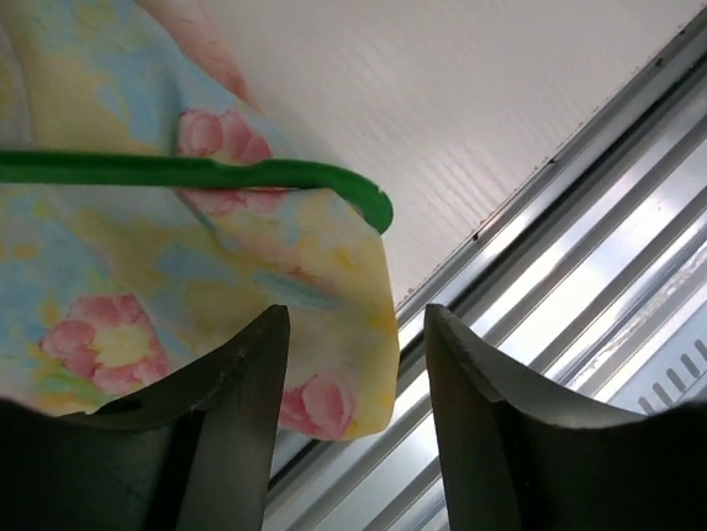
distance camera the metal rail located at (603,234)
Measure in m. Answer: Around 0.234m
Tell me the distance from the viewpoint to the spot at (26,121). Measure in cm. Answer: Around 16.2cm
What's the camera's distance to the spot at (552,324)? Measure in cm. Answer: Around 23.5cm
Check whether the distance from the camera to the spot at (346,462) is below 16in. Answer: Yep
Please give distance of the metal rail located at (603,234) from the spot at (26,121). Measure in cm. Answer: Around 24.5cm
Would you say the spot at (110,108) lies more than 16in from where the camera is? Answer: Nope
